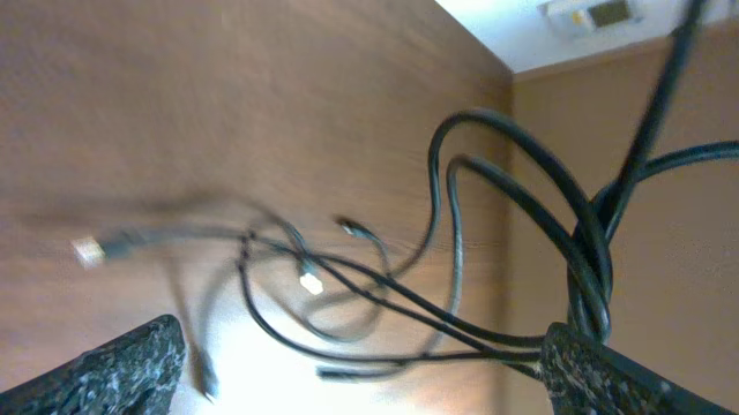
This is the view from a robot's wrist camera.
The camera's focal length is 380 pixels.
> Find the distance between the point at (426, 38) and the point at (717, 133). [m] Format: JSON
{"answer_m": 0.533}
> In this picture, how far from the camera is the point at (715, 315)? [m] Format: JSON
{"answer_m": 0.624}
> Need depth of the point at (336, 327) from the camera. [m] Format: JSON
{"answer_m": 0.450}
